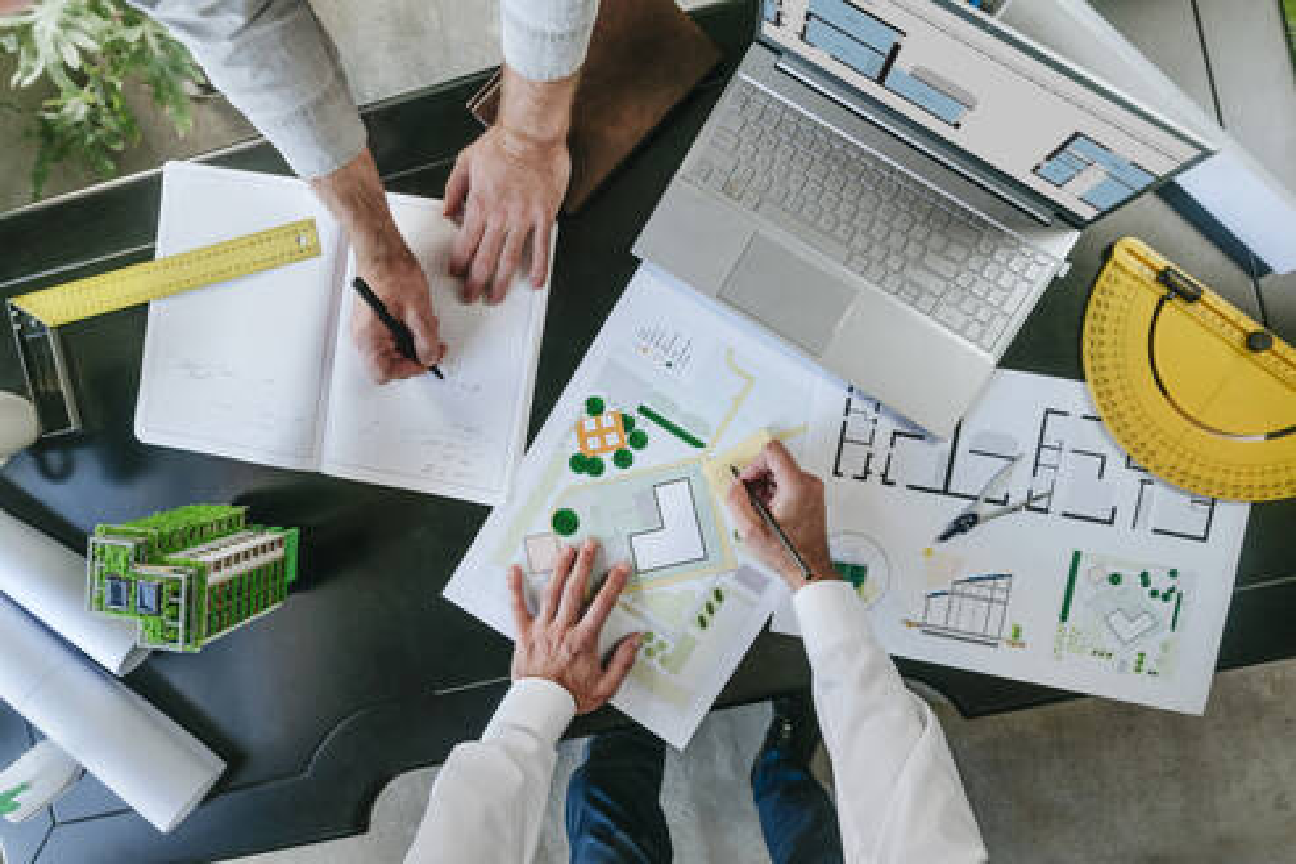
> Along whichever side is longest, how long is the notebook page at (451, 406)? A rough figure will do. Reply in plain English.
Measured along its longest side, the notebook page at (451, 406) is about 292 millimeters.
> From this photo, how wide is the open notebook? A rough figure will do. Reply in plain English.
The width across the open notebook works out to 391 millimeters.
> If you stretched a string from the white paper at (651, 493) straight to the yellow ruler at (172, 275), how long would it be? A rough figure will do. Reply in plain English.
Measured point to point, the white paper at (651, 493) and the yellow ruler at (172, 275) are 540 millimeters apart.
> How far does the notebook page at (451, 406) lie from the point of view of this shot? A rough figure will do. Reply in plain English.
Looking through the camera, the notebook page at (451, 406) is about 1018 millimeters away.
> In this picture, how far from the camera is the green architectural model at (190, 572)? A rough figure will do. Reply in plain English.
The distance from the camera to the green architectural model at (190, 572) is 863 millimeters.
